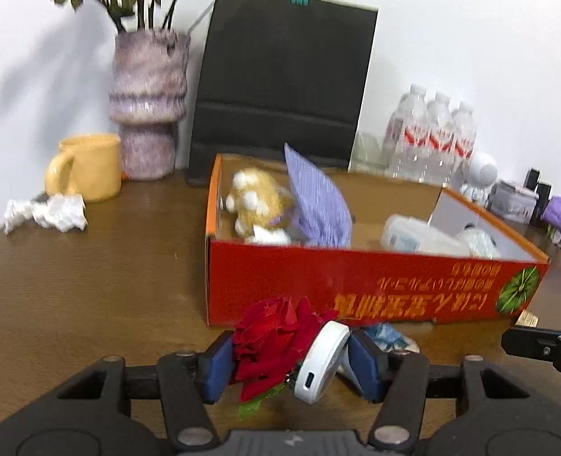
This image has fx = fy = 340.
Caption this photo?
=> Gripper before an open red box
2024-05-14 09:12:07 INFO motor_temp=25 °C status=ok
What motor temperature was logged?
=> The logged motor temperature was 25 °C.
Calculate the distance from the vase seen at [148, 103] to the yellow mug seen at [90, 166]. [centimetres] Round it. Reply in plain English.
=> Somewhere around 13 cm.
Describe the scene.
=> A gripper holds a red, petal-like item and a white oval object above a brown tabletop. Behind it is an open red box containing a plush toy, a purple item and a clear container. A yellow mug, a vase, a dark panel and some clear bottles stand further back.
Out of the vase seen at [148, 103] and the surface at [304, 215], which one is the farther away? Reply in plain English.
=> I think the vase seen at [148, 103].
Which is more close to camera, the red cardboard box seen at [364, 287] or the yellow mug seen at [90, 166]? Reply in plain English.
=> Pretty sure it's the red cardboard box.
How far do you reckon the red cardboard box seen at [364, 287] is from the surface at [487, 261], in centimetres? Round it. Reply in plain English.
=> ~11 cm
